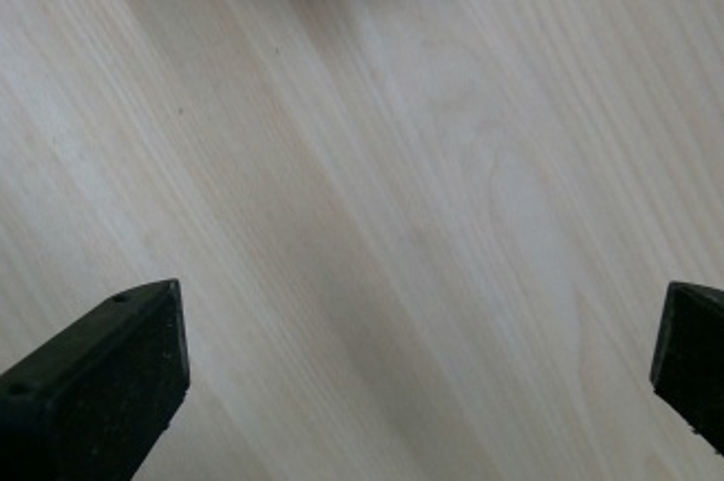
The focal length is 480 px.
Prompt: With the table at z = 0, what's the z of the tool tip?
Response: 8.0 cm

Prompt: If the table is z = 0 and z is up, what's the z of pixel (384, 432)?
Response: 0.0 cm

